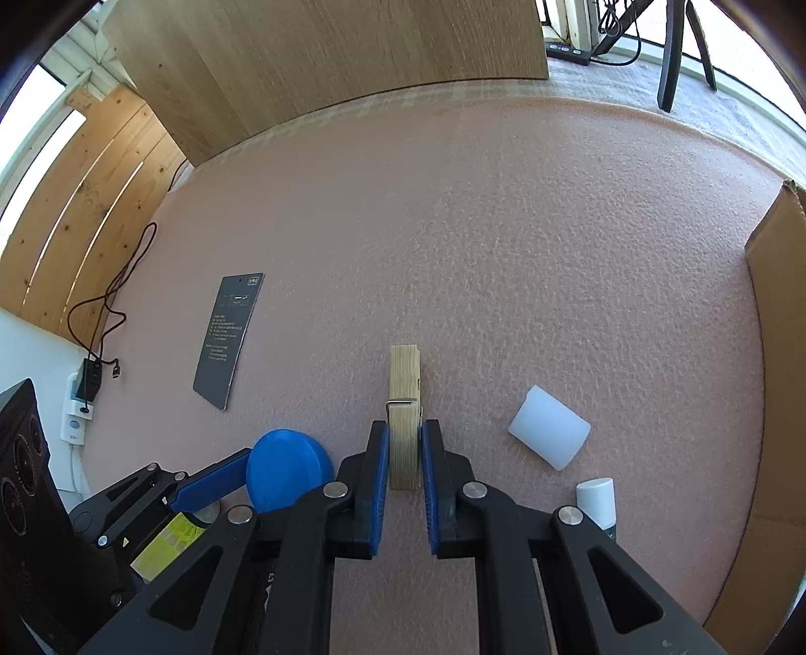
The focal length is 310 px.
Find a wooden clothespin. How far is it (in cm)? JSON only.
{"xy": [404, 418], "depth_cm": 12.4}
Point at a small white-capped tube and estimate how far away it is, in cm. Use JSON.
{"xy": [597, 502], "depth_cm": 8.8}
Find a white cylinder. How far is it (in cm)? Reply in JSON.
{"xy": [549, 427], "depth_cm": 10.5}
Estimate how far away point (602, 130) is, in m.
0.145
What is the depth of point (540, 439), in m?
0.107
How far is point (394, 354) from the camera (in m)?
0.137
